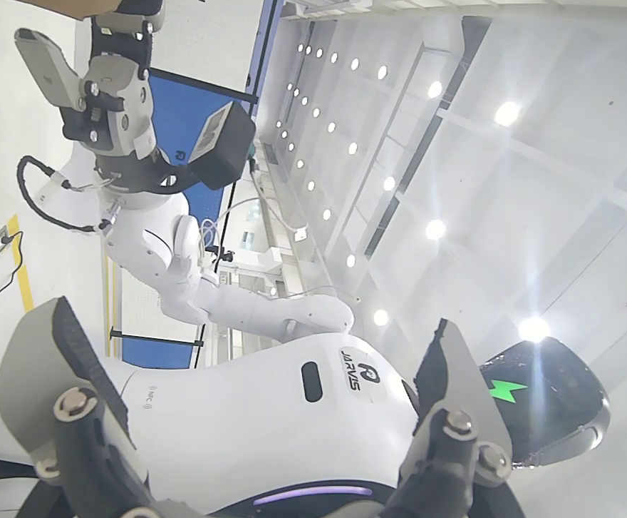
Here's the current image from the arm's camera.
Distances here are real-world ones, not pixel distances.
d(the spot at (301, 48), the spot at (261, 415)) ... 9.33 metres
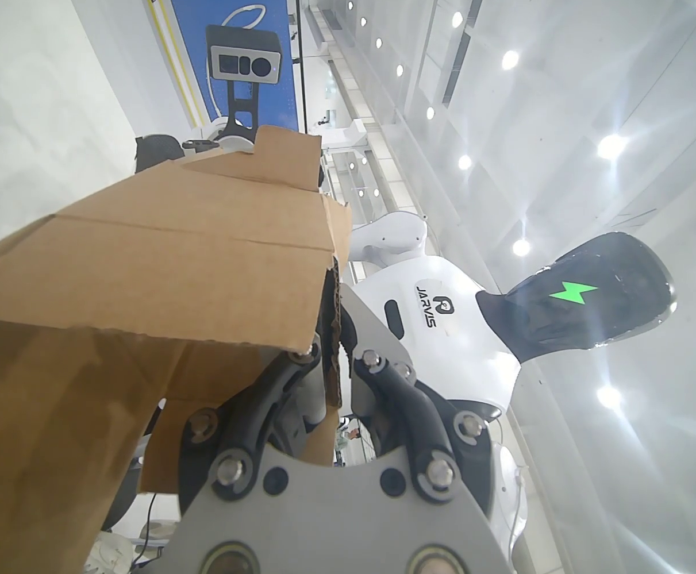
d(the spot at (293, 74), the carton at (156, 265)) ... 3.25 metres
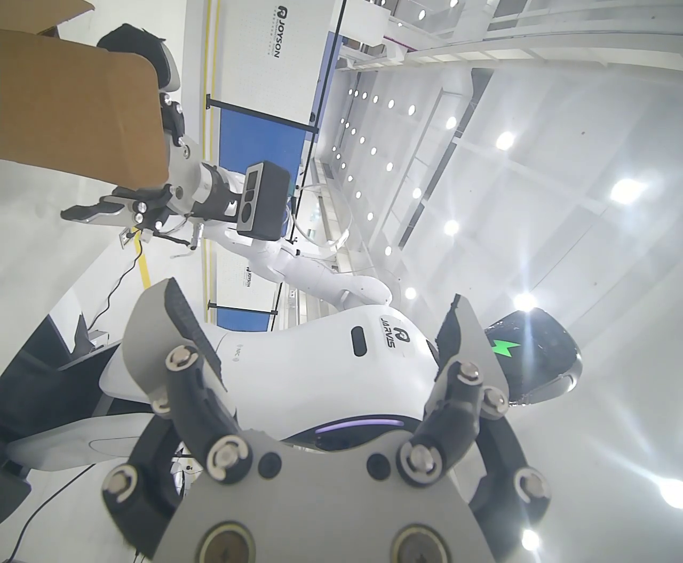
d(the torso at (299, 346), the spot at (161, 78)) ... 0.41 metres
